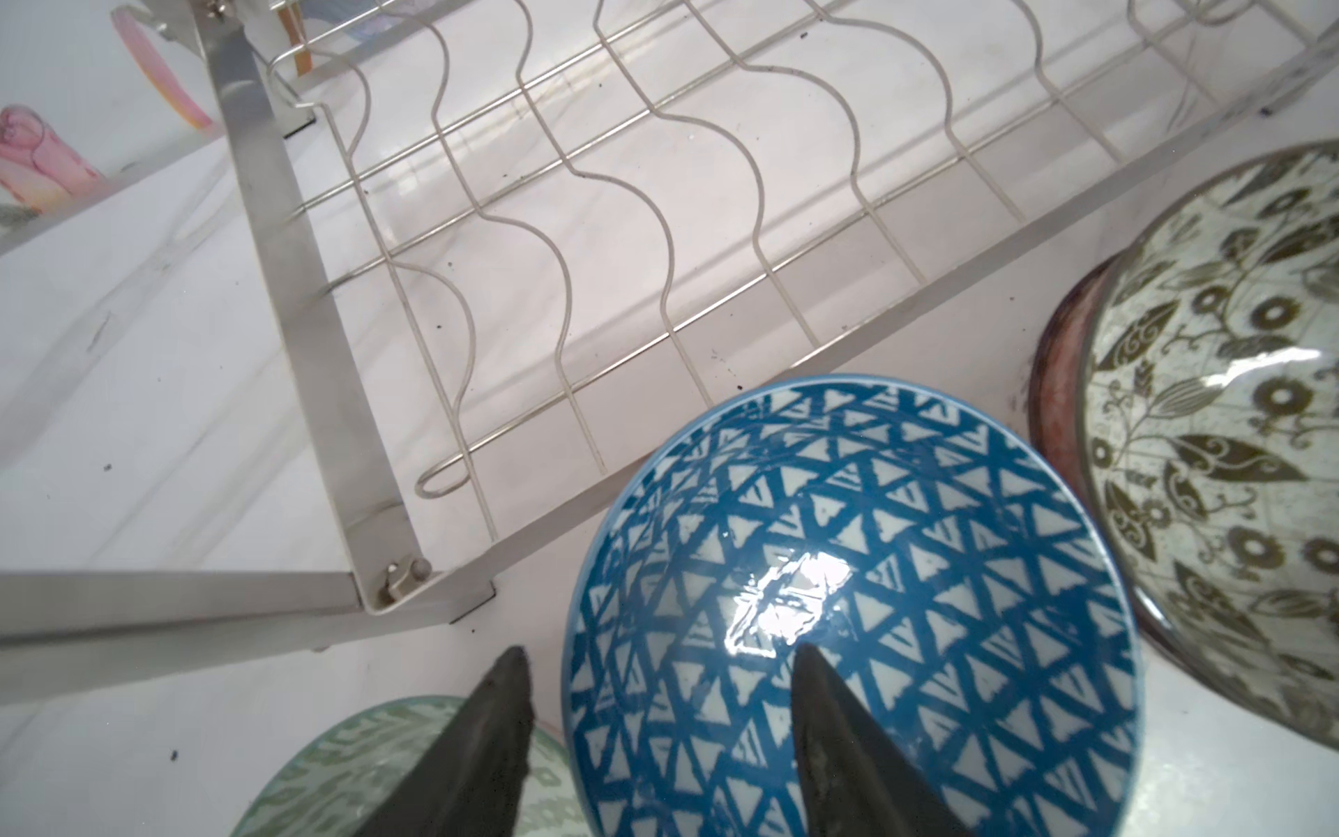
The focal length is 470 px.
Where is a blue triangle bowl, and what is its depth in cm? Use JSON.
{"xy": [869, 579], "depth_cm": 13.4}
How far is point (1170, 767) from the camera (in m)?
0.144
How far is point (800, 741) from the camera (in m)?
0.091
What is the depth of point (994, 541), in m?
0.115
